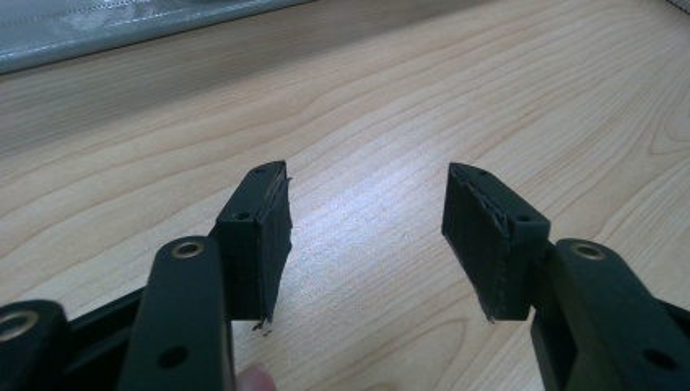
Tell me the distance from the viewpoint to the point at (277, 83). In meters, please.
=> 0.186
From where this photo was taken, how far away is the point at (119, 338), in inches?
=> 2.6
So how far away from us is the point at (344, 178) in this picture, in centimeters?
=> 16.5
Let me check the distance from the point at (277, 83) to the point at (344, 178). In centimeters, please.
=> 6.5
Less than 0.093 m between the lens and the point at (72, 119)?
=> no
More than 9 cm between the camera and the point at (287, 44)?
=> yes
